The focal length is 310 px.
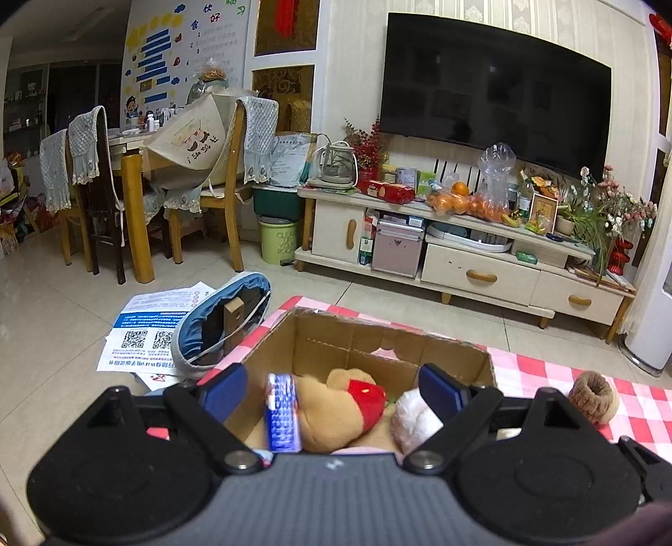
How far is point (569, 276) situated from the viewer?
3.397 feet

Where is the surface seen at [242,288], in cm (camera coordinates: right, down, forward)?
(-15.4, -0.9, 50.7)

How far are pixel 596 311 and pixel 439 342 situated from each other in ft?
4.328

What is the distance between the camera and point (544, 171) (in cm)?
112.4

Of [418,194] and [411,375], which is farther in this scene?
[418,194]

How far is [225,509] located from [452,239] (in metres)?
1.272

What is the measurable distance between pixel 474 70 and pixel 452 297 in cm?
105.2

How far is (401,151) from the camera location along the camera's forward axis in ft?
4.364

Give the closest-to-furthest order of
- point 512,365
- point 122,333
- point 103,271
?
point 512,365, point 122,333, point 103,271

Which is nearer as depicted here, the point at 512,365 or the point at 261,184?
the point at 512,365

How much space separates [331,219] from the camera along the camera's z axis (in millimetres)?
1322

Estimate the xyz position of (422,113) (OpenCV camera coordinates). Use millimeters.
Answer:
(387, -797, 1177)

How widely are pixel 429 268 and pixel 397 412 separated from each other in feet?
3.427

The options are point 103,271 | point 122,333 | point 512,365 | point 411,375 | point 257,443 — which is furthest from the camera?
point 103,271

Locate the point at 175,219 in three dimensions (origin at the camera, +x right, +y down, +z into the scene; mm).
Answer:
(-804, -378, 1398)

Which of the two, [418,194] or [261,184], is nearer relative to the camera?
[418,194]

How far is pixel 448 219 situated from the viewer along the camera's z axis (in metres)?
1.146

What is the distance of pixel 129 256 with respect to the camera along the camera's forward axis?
1.494m

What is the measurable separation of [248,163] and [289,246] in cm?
45.3

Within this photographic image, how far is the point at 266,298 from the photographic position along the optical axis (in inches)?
22.97

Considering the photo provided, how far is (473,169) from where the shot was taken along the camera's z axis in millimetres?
1260

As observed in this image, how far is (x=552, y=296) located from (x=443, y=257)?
0.520 m

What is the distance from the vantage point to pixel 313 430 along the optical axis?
225 millimetres
